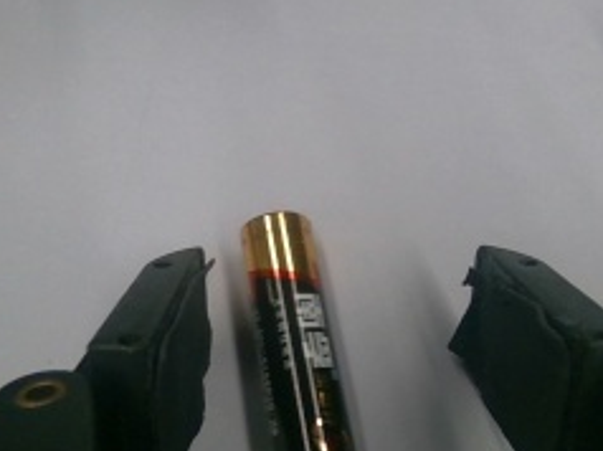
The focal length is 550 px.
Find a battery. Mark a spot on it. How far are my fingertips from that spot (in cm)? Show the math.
Where the fingertips would meet: at (336, 285), depth ≈ 11.2 cm
Battery: at (302, 345), depth ≈ 9.5 cm
Ahead = object depth - fingertip depth = 9.5 - 11.2 = -1.7 cm
Right of the fingertips ≈ -0.7 cm
Down from the fingertips ≈ 0.9 cm
Straight-line distance = sqrt(ahead^2 + right^2 + down^2) = sqrt((-1.7)^2 + (-0.7)^2 + 0.9^2) = 2.0 cm
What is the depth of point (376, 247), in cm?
11.8
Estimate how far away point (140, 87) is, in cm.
13.3
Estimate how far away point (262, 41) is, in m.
0.139
